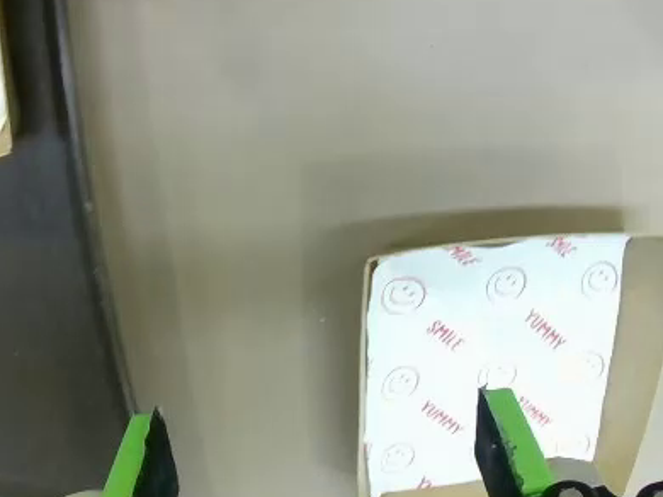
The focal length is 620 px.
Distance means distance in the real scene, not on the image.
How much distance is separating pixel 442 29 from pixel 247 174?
91 mm

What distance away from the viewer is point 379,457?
278 millimetres

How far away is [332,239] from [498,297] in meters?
0.08

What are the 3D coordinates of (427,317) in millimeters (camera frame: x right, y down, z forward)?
(40, 28, 250)

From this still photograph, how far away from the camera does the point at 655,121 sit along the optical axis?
232 millimetres

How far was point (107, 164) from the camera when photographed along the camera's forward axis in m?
0.22

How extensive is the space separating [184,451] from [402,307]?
0.12 metres

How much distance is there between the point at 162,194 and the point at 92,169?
3.0cm

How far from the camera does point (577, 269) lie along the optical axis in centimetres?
25.3

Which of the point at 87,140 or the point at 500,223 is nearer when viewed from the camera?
the point at 87,140

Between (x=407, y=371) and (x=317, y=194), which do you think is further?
(x=407, y=371)

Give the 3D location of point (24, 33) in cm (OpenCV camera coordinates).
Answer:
(-11.4, -8.0, 20.0)

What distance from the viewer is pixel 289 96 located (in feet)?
0.72

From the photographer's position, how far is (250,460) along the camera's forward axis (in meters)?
0.28

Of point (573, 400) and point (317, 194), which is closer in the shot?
point (317, 194)

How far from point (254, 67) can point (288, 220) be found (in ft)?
0.20

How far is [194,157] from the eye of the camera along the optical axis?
22.6cm

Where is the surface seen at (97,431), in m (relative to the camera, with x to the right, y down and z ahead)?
(-0.107, 0.085, 0.262)

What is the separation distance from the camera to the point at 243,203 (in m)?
0.23

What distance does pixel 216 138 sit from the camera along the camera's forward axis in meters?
0.22

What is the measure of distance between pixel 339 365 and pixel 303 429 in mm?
37
